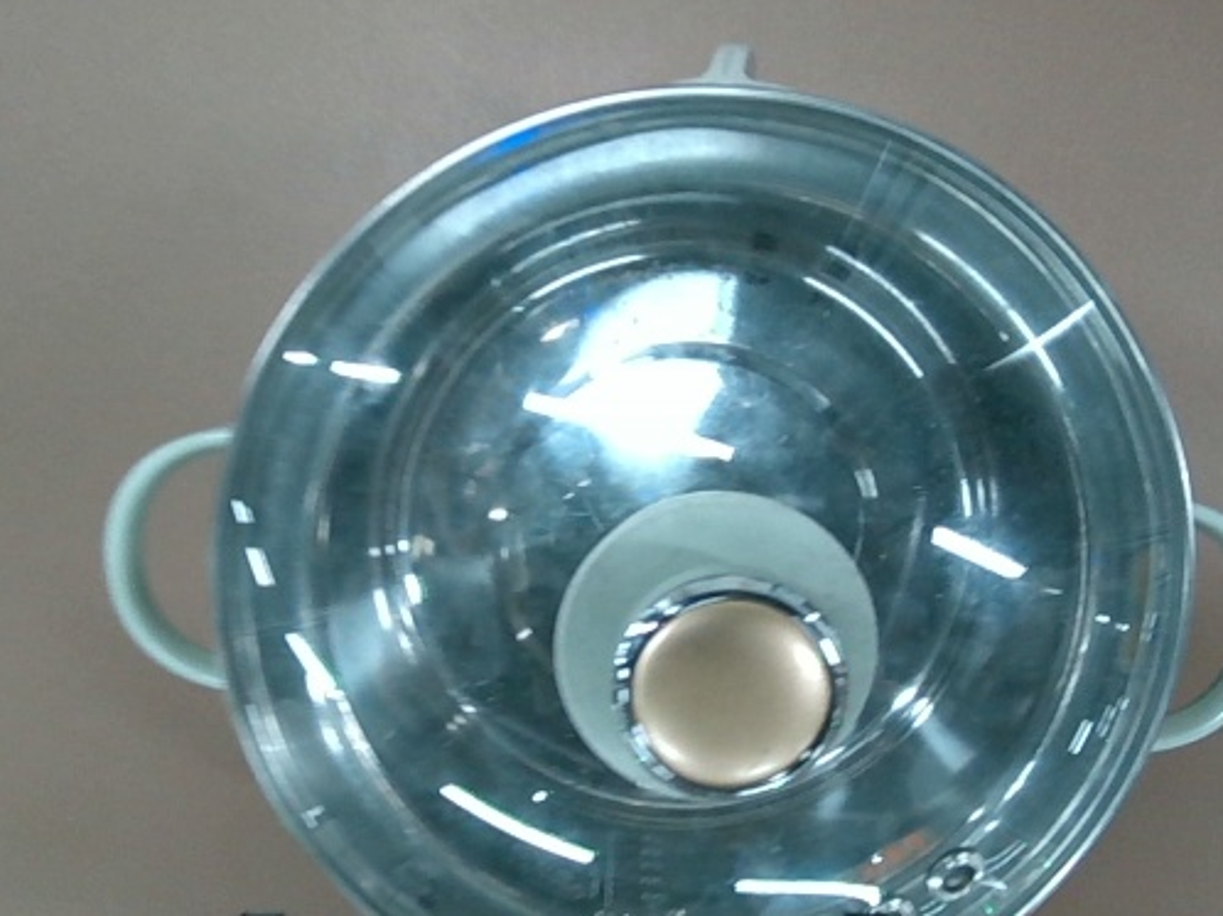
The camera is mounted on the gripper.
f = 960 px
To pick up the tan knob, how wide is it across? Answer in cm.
3.7 centimetres
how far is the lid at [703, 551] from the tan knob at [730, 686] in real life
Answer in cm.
3.1 centimetres
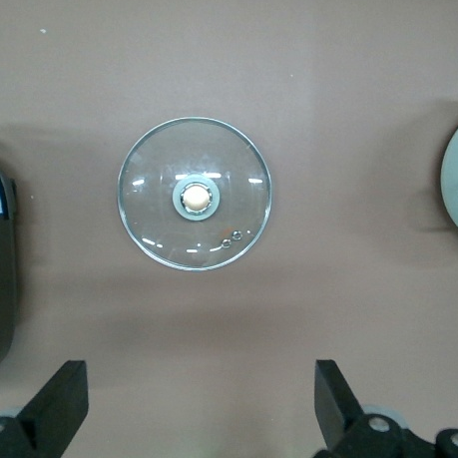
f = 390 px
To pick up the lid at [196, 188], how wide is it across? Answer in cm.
23.9 centimetres
